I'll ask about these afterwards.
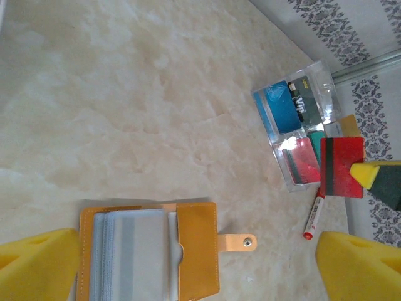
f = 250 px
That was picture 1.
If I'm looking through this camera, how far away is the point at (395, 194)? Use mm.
292 mm.
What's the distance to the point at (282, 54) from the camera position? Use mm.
535 mm.
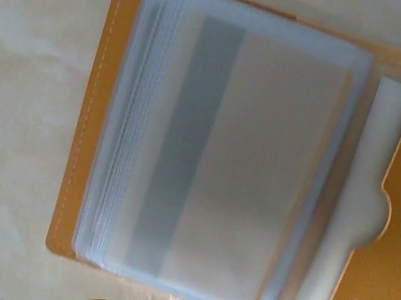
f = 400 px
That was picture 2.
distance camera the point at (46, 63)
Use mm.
148 mm.
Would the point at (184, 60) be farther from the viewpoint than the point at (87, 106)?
No.
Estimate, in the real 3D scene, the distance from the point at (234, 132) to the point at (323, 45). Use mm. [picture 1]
468 mm.
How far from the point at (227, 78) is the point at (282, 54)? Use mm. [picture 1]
230 mm.
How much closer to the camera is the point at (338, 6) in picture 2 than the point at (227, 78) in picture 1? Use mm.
255 mm.
